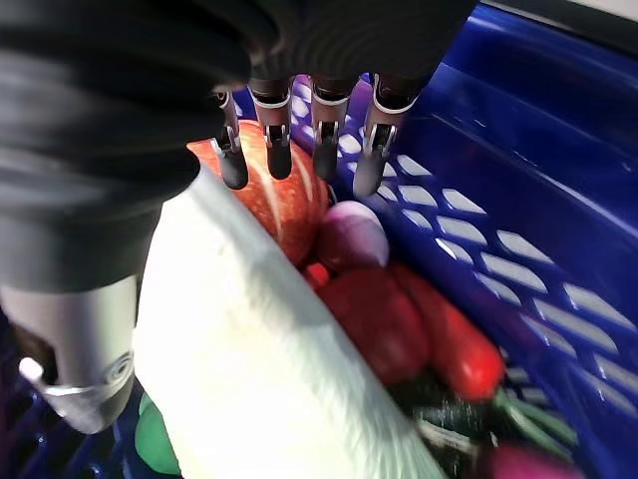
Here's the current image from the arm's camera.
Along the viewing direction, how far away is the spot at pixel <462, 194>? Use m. 0.158 meters
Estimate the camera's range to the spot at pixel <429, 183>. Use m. 0.176 meters
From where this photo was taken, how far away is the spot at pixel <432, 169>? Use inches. 6.5 inches
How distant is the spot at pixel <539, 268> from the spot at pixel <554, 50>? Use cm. 9.0 centimeters
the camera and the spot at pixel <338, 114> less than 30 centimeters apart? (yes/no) yes
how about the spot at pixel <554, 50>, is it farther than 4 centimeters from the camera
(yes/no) yes
